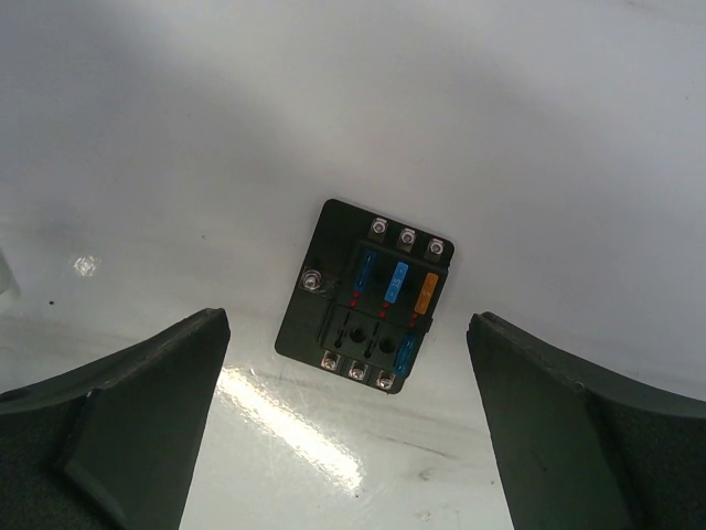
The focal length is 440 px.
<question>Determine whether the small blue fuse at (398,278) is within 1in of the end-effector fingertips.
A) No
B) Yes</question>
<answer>A) No</answer>
